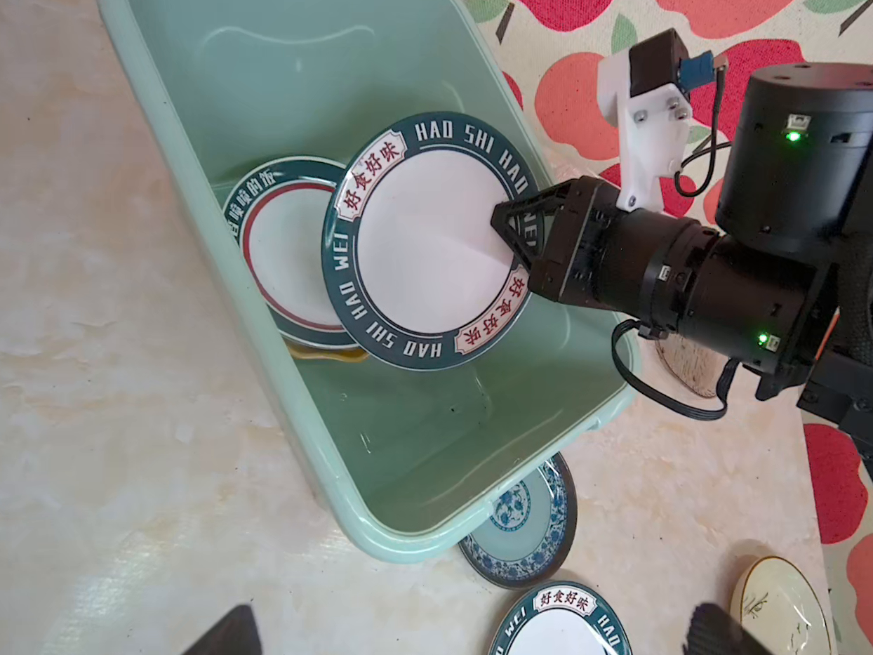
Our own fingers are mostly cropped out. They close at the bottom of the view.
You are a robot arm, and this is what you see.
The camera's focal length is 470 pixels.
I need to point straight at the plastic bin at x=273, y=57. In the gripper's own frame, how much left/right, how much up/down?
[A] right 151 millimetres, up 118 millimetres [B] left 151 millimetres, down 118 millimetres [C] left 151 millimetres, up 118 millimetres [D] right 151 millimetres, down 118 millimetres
C

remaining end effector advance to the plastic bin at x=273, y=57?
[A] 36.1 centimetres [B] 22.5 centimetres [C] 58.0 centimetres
A

